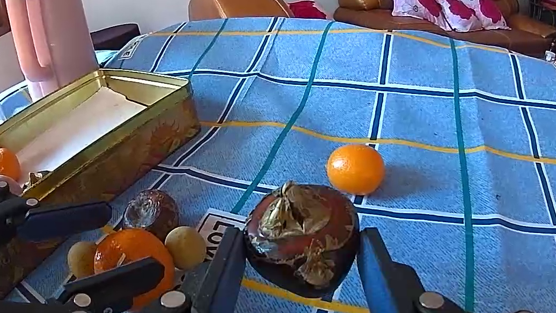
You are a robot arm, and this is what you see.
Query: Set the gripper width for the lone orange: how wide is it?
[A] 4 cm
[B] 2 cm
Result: A
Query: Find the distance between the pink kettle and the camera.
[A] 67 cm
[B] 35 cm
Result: B
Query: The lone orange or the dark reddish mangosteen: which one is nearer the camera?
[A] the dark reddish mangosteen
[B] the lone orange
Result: A
